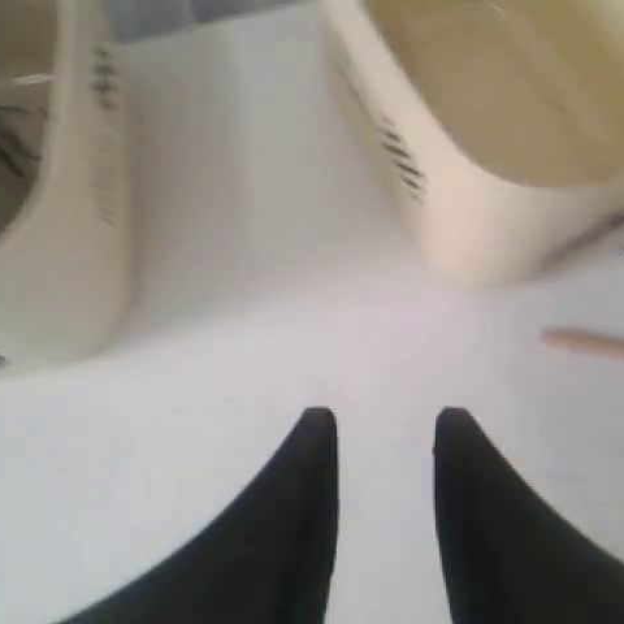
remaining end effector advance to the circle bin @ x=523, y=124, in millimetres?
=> 356 mm
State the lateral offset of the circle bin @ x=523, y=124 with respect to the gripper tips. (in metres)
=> right: 0.100 m
